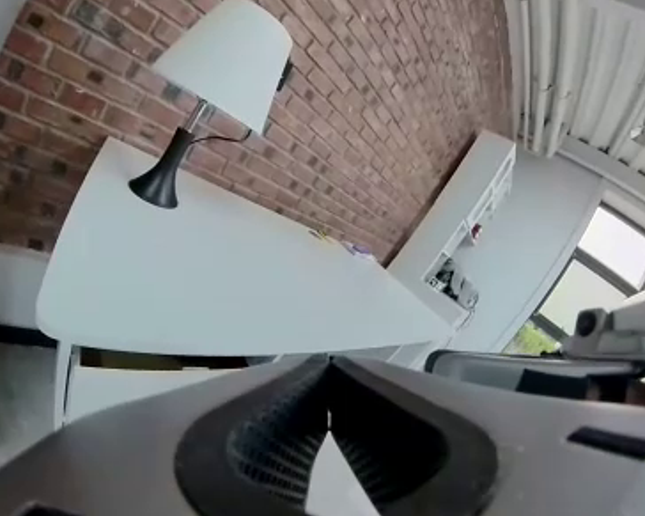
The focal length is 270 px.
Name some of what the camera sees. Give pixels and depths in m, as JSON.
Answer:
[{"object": "desk", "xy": [222, 275], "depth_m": 0.395}]

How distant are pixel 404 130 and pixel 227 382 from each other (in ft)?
4.609

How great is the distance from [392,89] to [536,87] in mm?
1661

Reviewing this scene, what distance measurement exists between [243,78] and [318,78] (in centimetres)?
57.5

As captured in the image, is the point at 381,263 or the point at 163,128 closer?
the point at 163,128

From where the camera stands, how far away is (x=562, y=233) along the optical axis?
88.71 inches

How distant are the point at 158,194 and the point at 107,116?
338 millimetres

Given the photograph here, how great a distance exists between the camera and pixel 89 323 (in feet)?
0.613

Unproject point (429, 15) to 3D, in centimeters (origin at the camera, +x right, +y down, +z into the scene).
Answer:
(47.5, -105.3, 84.2)

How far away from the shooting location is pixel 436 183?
1.815 m

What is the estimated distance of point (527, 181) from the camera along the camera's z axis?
246.1cm

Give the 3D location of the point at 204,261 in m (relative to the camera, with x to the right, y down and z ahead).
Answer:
(-0.180, 0.008, 0.393)

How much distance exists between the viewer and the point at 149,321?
0.776 feet

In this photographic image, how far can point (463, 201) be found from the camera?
1.697m

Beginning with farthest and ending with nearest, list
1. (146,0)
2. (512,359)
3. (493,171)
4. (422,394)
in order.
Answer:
(493,171), (146,0), (512,359), (422,394)

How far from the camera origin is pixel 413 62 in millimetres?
976

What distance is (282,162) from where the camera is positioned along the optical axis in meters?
0.917

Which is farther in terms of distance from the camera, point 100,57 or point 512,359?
point 100,57
